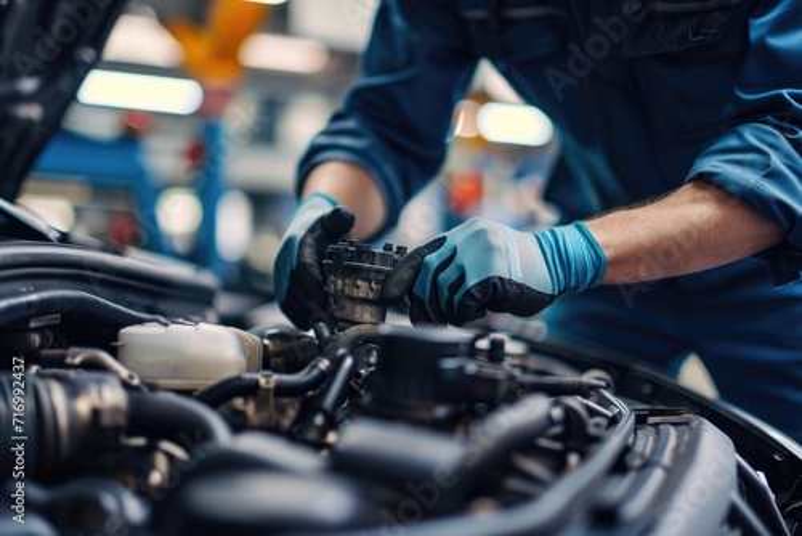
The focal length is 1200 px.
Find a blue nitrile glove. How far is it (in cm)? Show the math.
Position in the image: (494, 272)
Edges: (382, 288), (603, 254)
Size in pixels = sqrt((603 - 382)^2 + (288 - 254)^2) = 224 px
Physical size: about 23.8 cm
Distance from the camera = focal length * physical size / size in pixels = 1200 * 23.8 / 224 = 127.5 cm
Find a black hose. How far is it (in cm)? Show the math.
Position in the image: (291, 379)
Edges: (198, 400), (377, 337)
Size in pixels = sqrt((377 - 198)^2 + (400 - 337)^2) = 190 px
Physical size: about 17.5 cm
Distance from the camera = focal length * physical size / size in pixels = 1200 * 17.5 / 190 = 110.5 cm
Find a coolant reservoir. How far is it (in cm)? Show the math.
Position in the image: (188, 353)
Edges: (117, 352), (260, 355)
Size in pixels = sqrt((260 - 117)^2 + (355 - 352)^2) = 143 px
Physical size: about 13.2 cm
Distance from the camera = focal length * physical size / size in pixels = 1200 * 13.2 / 143 = 110.8 cm
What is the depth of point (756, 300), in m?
1.610
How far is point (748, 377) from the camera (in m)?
1.630
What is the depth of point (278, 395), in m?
1.094
